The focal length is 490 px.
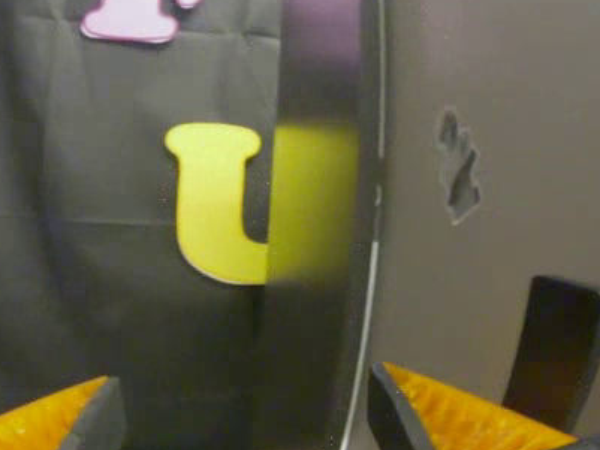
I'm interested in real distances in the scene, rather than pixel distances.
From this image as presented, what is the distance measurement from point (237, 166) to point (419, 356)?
25.57 inches

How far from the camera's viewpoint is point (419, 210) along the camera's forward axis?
344 mm

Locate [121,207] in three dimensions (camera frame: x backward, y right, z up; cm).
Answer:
(-85.1, -33.1, 3.1)

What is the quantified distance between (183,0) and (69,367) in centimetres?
88.9

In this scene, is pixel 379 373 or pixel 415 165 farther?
pixel 415 165

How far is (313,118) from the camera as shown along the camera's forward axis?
492mm

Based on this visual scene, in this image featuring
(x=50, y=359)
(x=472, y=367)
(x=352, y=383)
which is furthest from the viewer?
(x=50, y=359)

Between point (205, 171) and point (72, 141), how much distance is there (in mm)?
265

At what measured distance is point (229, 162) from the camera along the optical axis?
893 mm

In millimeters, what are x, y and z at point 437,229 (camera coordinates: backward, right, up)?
(-322, 95, -6)

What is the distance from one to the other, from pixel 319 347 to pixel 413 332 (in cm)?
12.8

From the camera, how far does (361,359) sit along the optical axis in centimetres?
39.8

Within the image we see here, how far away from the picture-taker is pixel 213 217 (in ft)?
2.935

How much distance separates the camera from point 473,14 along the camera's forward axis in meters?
0.266

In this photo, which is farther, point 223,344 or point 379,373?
point 223,344

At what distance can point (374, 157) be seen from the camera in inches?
14.69

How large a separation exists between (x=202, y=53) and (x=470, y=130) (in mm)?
746

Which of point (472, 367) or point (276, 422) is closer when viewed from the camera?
point (472, 367)

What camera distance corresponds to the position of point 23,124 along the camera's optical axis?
0.776 metres

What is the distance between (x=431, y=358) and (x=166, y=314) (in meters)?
0.677

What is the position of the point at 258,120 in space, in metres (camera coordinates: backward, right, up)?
(-0.917, -0.081, 0.233)

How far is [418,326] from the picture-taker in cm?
33.5

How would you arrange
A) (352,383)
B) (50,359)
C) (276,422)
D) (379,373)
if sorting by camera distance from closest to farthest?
(379,373) < (352,383) < (276,422) < (50,359)
